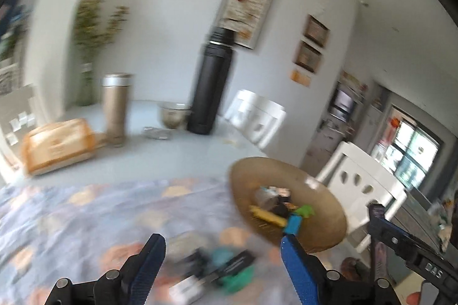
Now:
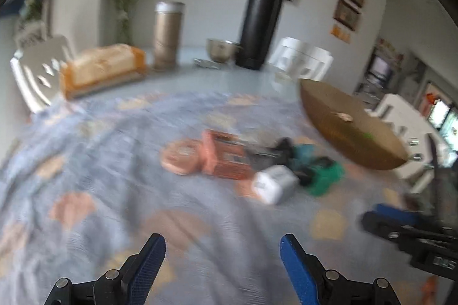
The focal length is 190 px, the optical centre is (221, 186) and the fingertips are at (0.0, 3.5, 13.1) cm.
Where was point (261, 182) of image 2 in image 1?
[172, 294]
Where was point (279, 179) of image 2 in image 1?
[185, 293]
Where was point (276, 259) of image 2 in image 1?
out of view
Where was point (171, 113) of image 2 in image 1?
[111, 213]
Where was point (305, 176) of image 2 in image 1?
[218, 277]
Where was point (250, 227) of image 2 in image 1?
out of view
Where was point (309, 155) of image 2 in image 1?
[224, 256]
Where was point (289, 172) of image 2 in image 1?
[196, 283]
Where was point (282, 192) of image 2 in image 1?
[188, 302]
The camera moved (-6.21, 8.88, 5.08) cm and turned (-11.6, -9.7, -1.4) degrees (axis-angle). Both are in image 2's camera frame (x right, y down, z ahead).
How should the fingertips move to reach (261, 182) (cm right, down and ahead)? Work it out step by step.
Same point in image 1: (172, 294)
Lens distortion: too large to triangulate
Depth ≈ 17.4 cm
Right of the camera = (x − centre x) × depth / focal length = (261 − 221) × 17.4 / 190 = 3.7 cm
Down from the camera = (y − centre y) × depth / focal length = (182 − 186) × 17.4 / 190 = -0.4 cm
From the fingertips = (right, down, depth) − fingertips = (3.7, -0.4, 17.4) − (0.0, 3.5, 13.1) = (3.7, -3.9, 4.3) cm
Between the fingers? no
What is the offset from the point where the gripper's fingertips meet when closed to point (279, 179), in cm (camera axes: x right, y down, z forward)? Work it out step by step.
Same point in image 1: (185, 293)
Lens distortion: too large to triangulate
Depth ≈ 17.0 cm
Right of the camera ≈ 5.4 cm
Down from the camera ≈ -0.6 cm
From the fingertips = (right, down, depth) − fingertips = (5.4, -0.6, 17.0) − (0.0, 3.5, 13.1) = (5.4, -4.1, 3.9) cm
Between the fingers? no
